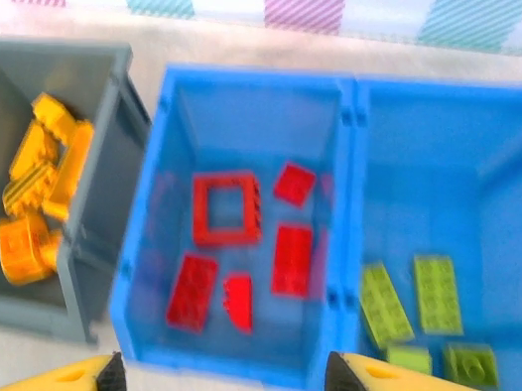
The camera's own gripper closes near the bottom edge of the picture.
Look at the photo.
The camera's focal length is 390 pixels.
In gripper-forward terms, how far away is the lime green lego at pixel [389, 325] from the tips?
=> Approximately 18.6 cm.
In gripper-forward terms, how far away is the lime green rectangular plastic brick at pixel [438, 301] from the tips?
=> Approximately 20.3 cm.
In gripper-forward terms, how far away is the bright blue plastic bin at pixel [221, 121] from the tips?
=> Approximately 30.6 cm.
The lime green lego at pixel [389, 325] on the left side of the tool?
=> No.
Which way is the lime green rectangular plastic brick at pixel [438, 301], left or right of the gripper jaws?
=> I'd say right.
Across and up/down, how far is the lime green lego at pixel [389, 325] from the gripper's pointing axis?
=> The sideways and vertical offset from the gripper's axis to the lime green lego at pixel [389, 325] is 13.9 cm to the right and 14.3 cm down.
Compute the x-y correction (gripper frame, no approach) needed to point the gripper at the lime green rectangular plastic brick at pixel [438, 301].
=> You'd move 18.6 cm to the right and 13.1 cm down.
